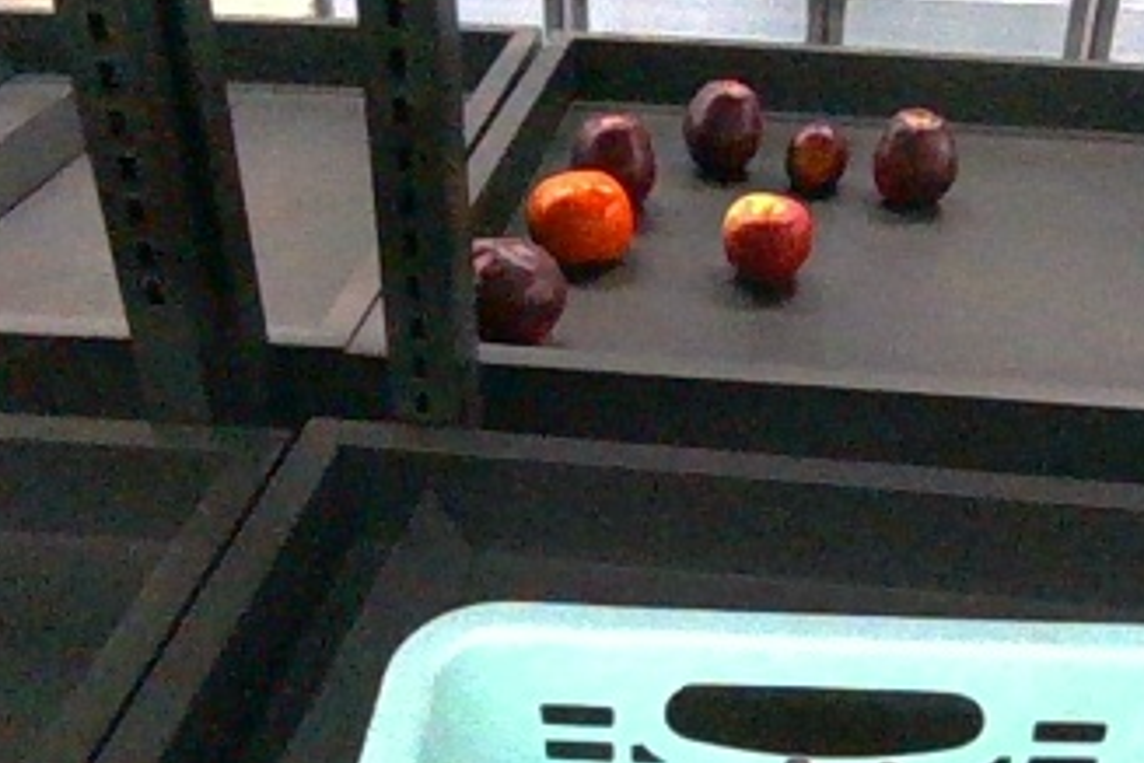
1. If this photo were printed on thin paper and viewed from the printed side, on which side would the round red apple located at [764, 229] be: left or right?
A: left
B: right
B: right
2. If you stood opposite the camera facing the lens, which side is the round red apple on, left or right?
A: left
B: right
A: left
